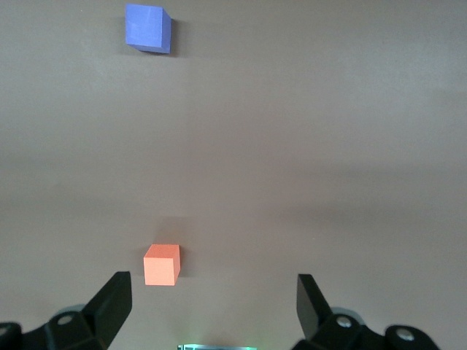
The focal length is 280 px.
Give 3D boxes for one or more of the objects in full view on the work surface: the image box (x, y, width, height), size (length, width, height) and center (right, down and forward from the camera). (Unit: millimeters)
- blue cube: [126, 4, 45, 49], [69, 66, 61], [-141, -247, 486] mm
- orange cube: [144, 244, 36, 42], [67, 66, 59], [-145, 185, 596] mm

